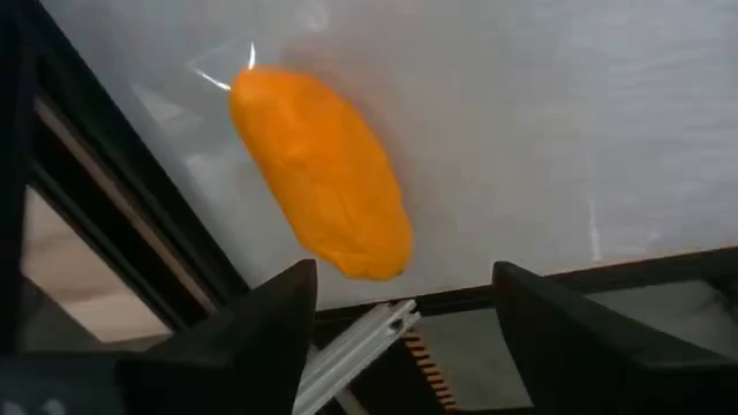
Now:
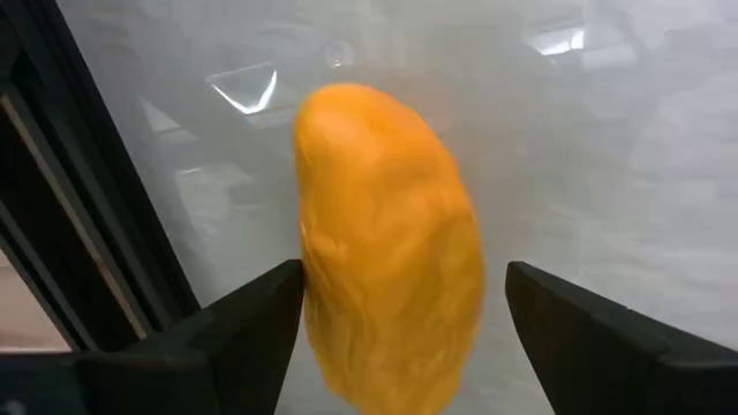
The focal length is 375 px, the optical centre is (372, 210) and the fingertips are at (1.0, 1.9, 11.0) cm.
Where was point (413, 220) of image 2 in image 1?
[326, 131]
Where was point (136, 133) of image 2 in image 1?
[142, 120]
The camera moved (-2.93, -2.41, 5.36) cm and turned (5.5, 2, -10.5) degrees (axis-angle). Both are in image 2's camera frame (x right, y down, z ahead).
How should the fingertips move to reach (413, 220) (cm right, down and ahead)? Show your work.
Match in image 1: (326, 131)
Lens distortion: small
Corrected for the turn = (326, 131) rotated by (-5.5, -2, 10.5) degrees = (325, 159)
Parallax in x = 325 − 413 = -88 px
Pixels from centre = 325 − 372 = -47 px
Depth = (focal length × move right − pixels from centre × move ahead) / parallax = (375 × (-2.93) − (-47) × 5.36) / (-88) = (-1098.75 − (-251.92)) / (-88) = -846.83 / (-88) = 9.6 cm
Right of the camera = (x − centre x) × depth / focal length = (413 − 372) × 9.6 / 375 = 1.0 cm
Down from the camera = (y − centre y) × depth / focal length = (220 − 210) × 9.6 / 375 = 0.3 cm
Offset = (right, down, depth) − fingertips = (1.0, 0.3, 9.6) − (1.0, 1.9, 11.0) = (0.0, -1.6, -1.4) cm
Between the fingers? no
